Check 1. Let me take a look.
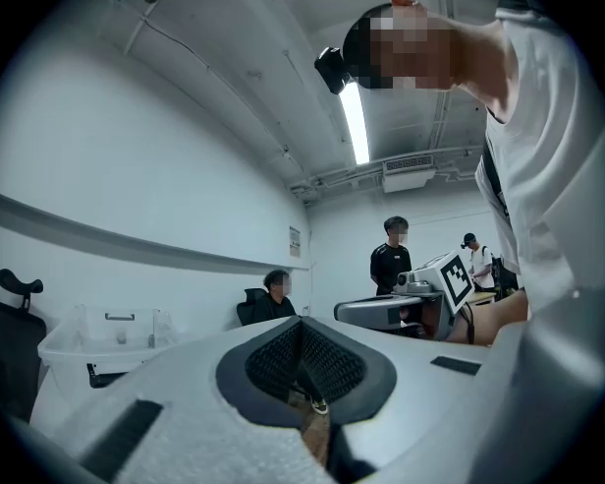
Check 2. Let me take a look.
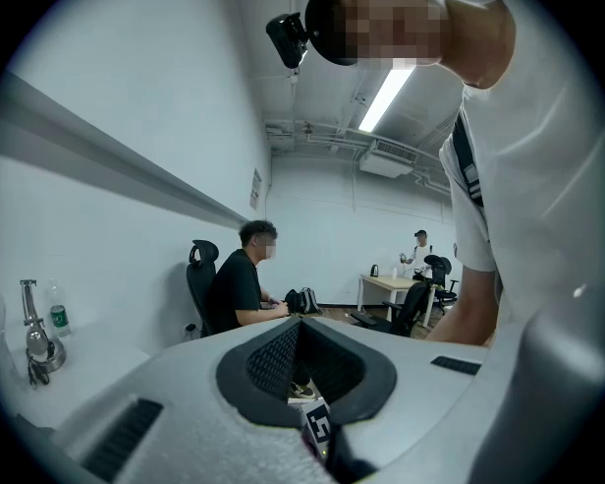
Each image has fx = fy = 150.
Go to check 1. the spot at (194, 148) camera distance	1.12 metres
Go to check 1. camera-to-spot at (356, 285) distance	2.62 metres
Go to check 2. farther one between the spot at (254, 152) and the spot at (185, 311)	The spot at (254, 152)
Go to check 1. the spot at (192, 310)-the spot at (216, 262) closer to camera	The spot at (192, 310)
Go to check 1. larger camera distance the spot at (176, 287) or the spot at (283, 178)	The spot at (283, 178)
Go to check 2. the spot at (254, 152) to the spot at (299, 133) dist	0.89 metres
